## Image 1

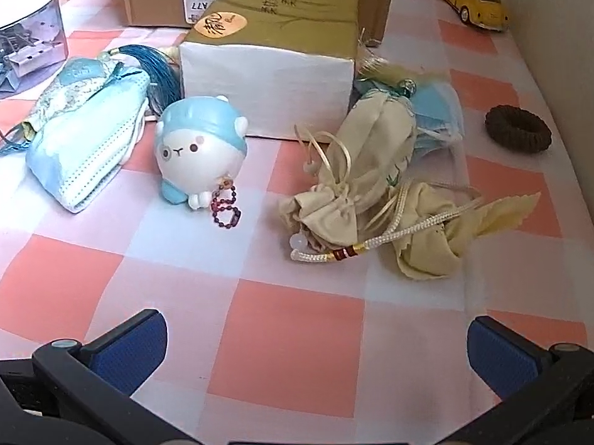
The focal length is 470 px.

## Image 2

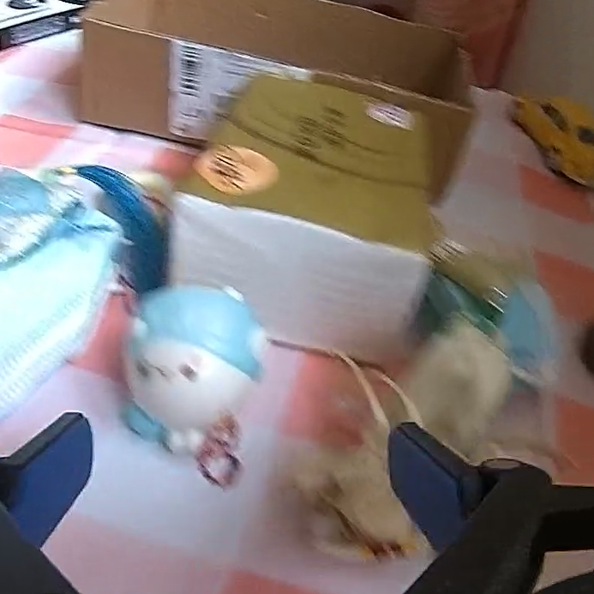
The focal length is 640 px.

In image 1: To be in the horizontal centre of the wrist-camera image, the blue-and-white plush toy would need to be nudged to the right.
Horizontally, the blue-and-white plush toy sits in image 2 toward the left.
